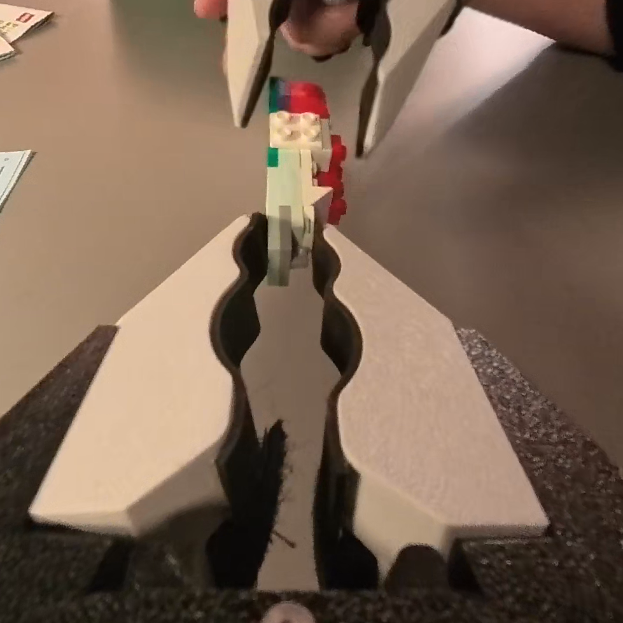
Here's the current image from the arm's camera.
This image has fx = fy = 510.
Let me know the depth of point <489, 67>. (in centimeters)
33.5 cm

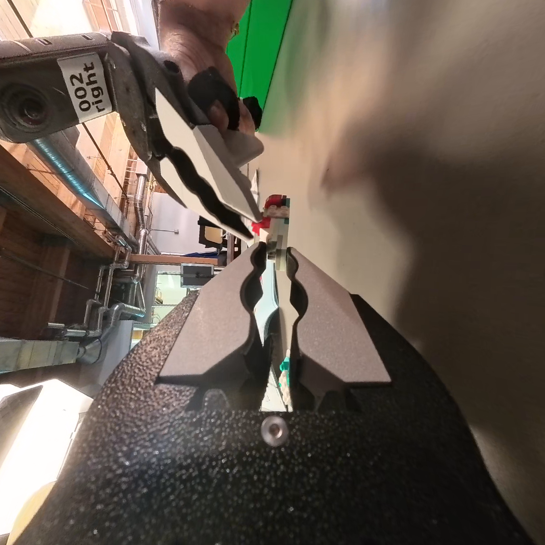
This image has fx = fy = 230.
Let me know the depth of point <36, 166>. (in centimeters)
292.6 cm

